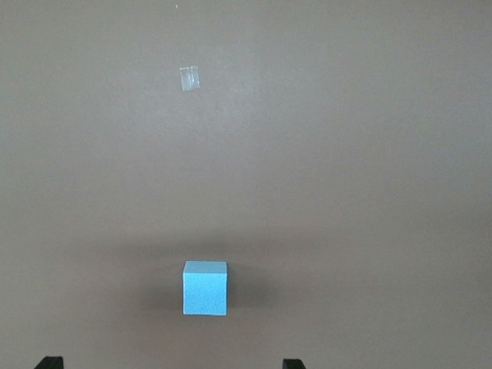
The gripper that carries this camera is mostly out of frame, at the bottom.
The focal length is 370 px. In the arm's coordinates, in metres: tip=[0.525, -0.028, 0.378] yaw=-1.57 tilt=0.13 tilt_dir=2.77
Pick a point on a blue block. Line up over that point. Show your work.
Blue block: at (204, 278)
Spot straight below the gripper: (203, 213)
Gap right in the picture ≈ 0.003 m
Gap up in the picture ≈ -0.079 m
Picture right, in the arm's axes = (cos(yaw), sin(yaw)) = (cos(-1.57), sin(-1.57)) = (0.001, -1.000)
Picture up, in the arm's axes = (-sin(yaw), cos(yaw)) = (1.000, 0.001)
Move = gap right × picture right + gap up × picture up = 0.003 × (0.001, -1.000) + (-0.079) × (1.000, 0.001) = (-0.079, -0.003) m
Target = tip + move = (0.525, -0.028) + (-0.079, -0.003) = (0.446, -0.031) m
Length of the move = √((-0.079)² + (-0.003)²) = 0.079 m
Lined up before moving (within 0.02 m)? 0.079 ≥ 0.02, so no
